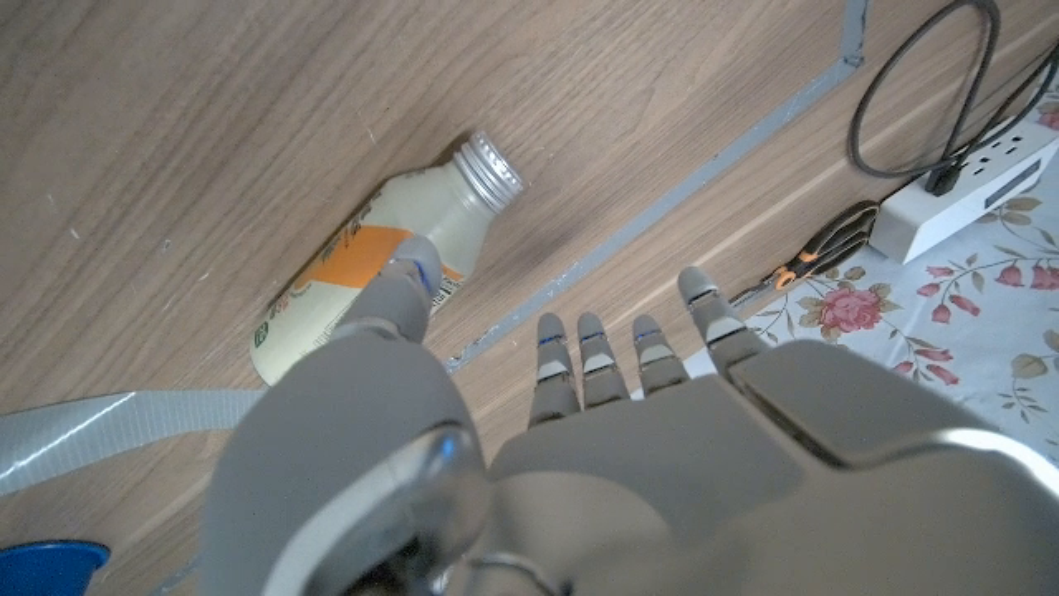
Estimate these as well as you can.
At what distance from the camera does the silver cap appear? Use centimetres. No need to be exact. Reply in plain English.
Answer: I'd say 19 centimeters.
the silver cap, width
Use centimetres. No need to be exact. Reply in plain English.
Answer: I'd put it at 2 centimeters.
